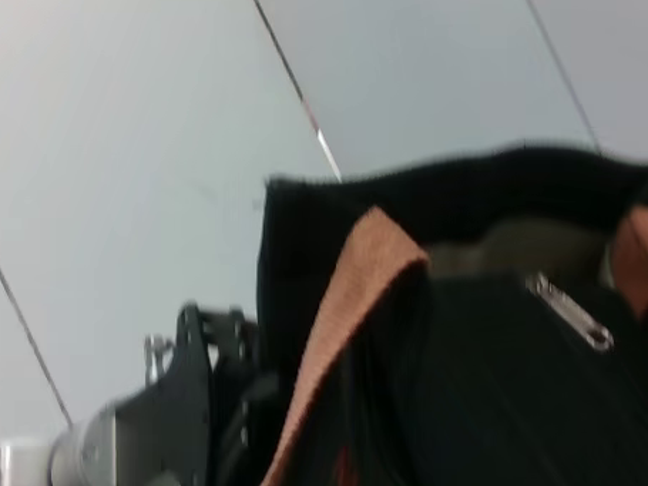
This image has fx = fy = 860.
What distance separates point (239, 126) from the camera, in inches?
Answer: 39.8 inches.
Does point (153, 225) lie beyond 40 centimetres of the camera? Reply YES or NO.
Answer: YES
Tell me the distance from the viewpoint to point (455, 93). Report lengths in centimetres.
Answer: Point (455, 93) sits about 87.0 centimetres away.
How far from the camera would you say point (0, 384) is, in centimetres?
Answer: Its depth is about 87.9 centimetres.
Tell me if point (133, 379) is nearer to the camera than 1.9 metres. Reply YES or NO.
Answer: YES
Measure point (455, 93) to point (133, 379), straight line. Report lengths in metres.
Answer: Close to 0.451 metres.
